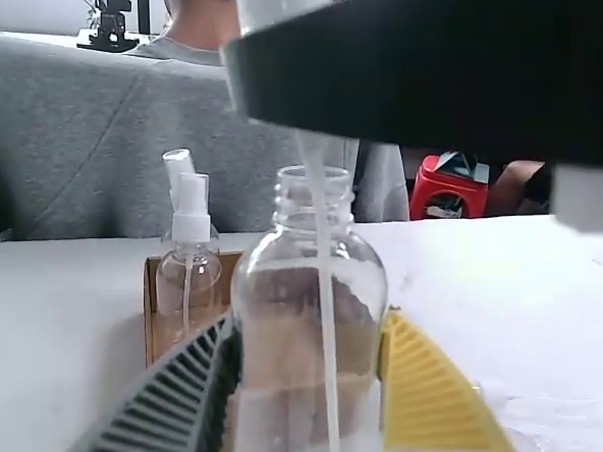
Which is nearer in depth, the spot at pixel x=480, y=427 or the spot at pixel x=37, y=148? The spot at pixel x=480, y=427.
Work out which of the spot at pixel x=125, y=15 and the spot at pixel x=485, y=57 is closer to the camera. The spot at pixel x=485, y=57.
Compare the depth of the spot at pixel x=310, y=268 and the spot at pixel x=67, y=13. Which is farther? The spot at pixel x=67, y=13.
